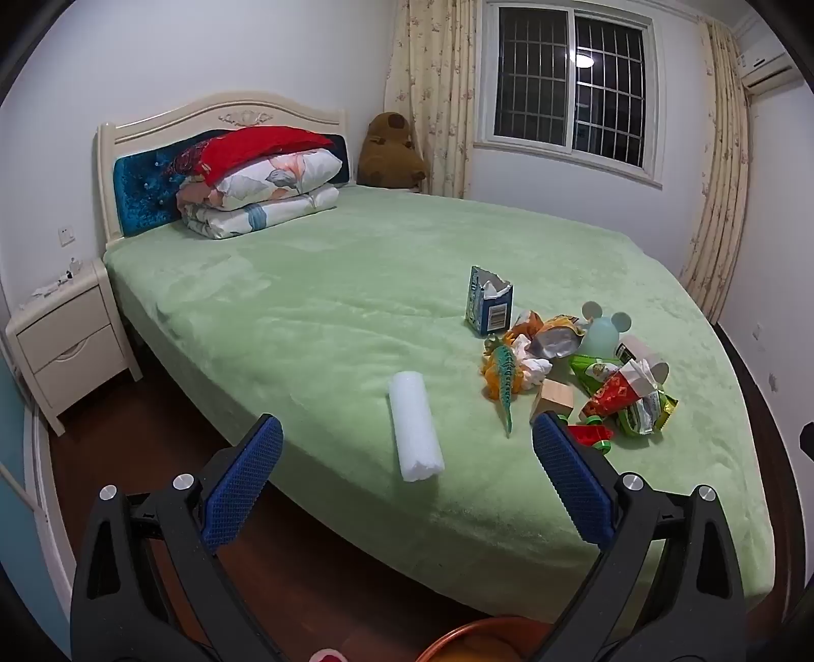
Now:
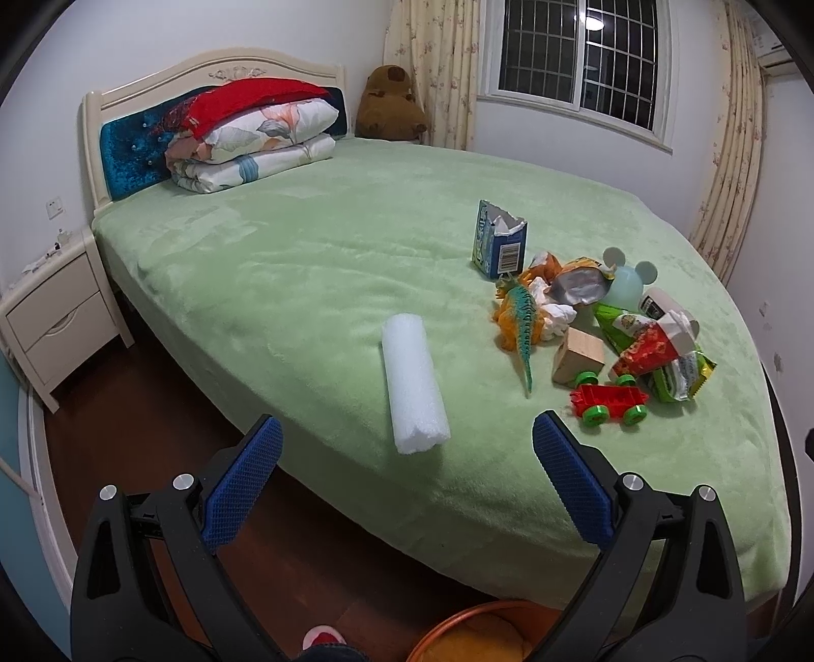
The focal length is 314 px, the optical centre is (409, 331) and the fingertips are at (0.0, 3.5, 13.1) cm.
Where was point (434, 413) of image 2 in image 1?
[432, 451]
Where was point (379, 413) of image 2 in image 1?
[388, 452]
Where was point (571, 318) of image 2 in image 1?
[546, 370]
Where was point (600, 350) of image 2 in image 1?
[571, 396]
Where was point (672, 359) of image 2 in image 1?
[636, 400]
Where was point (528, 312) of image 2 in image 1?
[508, 368]
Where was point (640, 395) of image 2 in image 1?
[605, 432]
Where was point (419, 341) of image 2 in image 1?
[420, 394]
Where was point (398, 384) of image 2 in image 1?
[403, 428]
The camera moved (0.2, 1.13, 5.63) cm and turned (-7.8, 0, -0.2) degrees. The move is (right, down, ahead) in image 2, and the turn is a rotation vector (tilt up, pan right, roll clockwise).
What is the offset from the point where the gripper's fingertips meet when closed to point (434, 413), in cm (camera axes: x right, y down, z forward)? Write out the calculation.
Match in image 1: (432, 451)
Lens distortion: small
With the camera's turn undone = (432, 451) rotated by (7.8, 0, 0.2) degrees = (431, 404)
Shift in y = 404 - 413 = -9 px, too small to triangulate
Depth ≈ 19.4 cm
Right of the camera = (x - centre x) · depth / focal length = (434 - 409) · 19.4 / 314 = 1.5 cm
Down from the camera = (y - centre y) · depth / focal length = (413 - 331) · 19.4 / 314 = 5.1 cm
Offset = (right, down, depth) - fingertips = (1.5, 5.1, 19.4) - (0.0, 3.5, 13.1) = (1.5, 1.6, 6.3) cm
Between the fingers? no
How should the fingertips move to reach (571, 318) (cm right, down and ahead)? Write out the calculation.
Match in image 1: (546, 370)
Lens distortion: too large to triangulate
Depth ≈ 25.5 cm
Right of the camera ≈ 14.5 cm
Down from the camera ≈ -1.2 cm
Offset = (right, down, depth) - fingertips = (14.5, -1.2, 25.5) - (0.0, 3.5, 13.1) = (14.5, -4.7, 12.4) cm
Between the fingers? no
